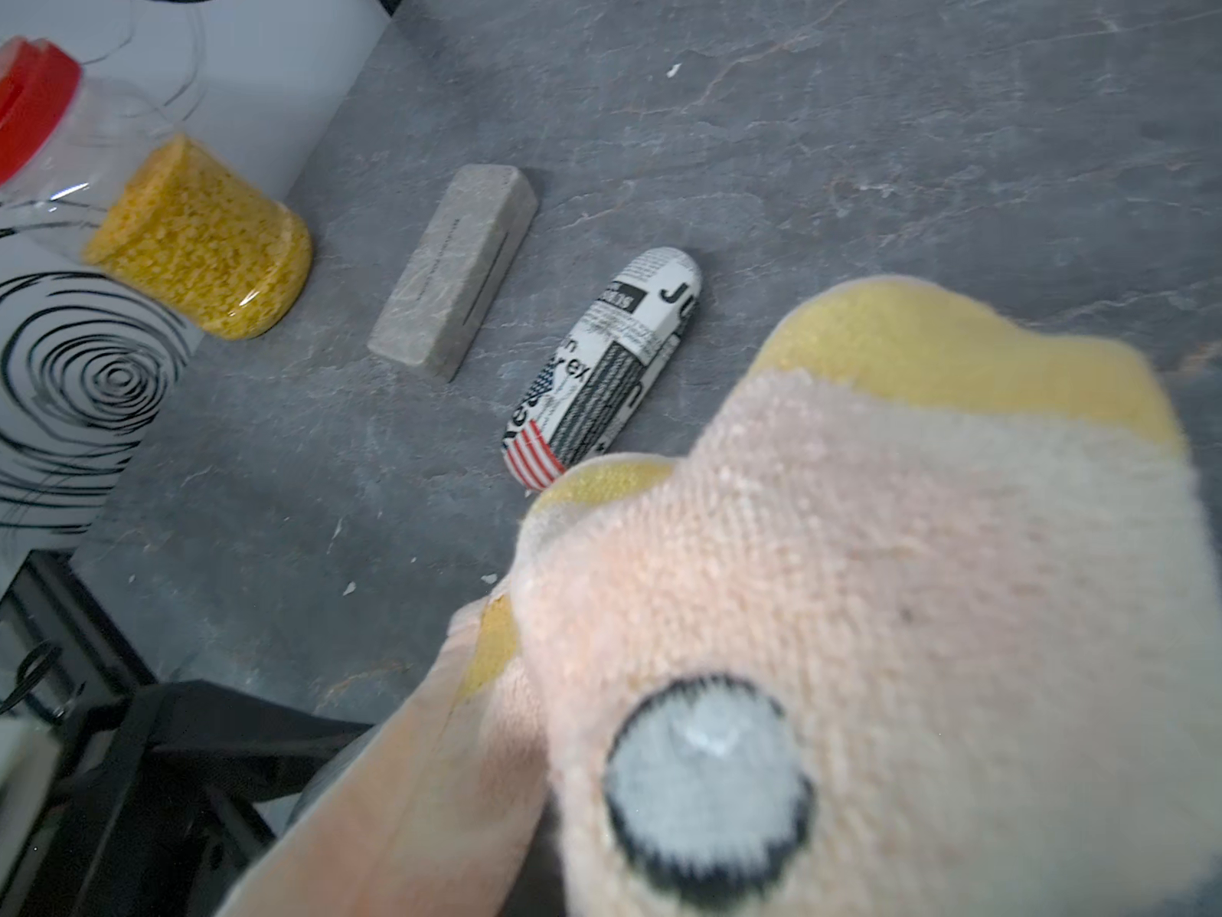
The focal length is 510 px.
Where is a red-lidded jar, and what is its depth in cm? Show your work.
Location: (122, 194)
Edge pixels: (76, 260), (180, 130)
Size in the image = sqrt((180 - 76)^2 + (260 - 130)^2) = 166 px
Real size ≈ 12.6 cm
Depth = focal length * real size / size in the image = 510 * 12.6 / 166 = 38.7 cm
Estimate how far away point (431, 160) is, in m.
0.490
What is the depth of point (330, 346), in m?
0.458
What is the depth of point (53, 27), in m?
0.458
